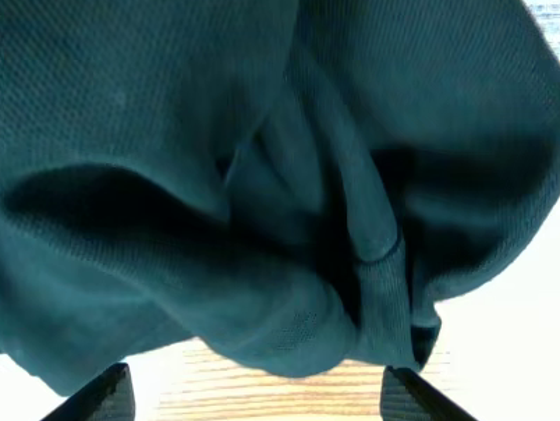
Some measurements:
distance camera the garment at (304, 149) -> I'd say 13.8 cm.
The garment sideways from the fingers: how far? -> 1.1 cm right, roughly.
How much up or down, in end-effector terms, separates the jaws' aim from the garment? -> Jog 3.3 cm up.
